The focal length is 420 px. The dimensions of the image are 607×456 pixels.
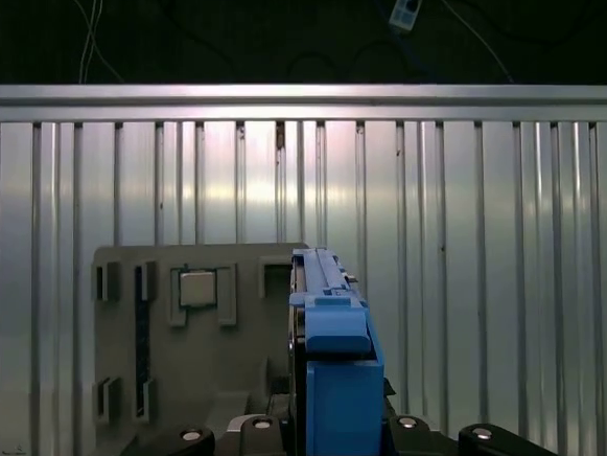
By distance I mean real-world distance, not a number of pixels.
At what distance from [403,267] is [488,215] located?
0.331ft

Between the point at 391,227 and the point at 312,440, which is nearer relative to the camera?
the point at 312,440

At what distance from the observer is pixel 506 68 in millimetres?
1294

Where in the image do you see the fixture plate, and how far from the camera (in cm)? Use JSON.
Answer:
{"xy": [177, 336], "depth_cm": 39.2}

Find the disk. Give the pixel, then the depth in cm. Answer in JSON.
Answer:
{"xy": [328, 378], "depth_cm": 10.6}

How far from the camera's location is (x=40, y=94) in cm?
40.5

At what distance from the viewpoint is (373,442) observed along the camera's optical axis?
0.11 metres

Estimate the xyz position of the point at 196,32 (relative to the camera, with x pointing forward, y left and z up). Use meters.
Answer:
(1.253, 0.322, 0.588)

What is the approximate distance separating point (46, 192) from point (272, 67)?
0.98m

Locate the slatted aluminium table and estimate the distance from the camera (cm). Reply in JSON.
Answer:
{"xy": [491, 253], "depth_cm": 41.7}

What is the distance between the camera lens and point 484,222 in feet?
1.38

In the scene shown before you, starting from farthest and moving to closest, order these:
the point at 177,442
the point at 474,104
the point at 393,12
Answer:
the point at 393,12 → the point at 474,104 → the point at 177,442

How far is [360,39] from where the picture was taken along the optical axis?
4.178ft

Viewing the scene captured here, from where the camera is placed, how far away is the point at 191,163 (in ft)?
1.35

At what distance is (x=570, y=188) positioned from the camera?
0.42 metres

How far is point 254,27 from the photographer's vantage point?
49.60 inches

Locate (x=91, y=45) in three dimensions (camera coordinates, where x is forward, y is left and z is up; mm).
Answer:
(1243, 639, 550)

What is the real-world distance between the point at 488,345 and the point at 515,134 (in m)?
0.22

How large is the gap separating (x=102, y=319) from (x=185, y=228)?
116 mm

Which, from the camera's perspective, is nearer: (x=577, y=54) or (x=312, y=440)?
(x=312, y=440)
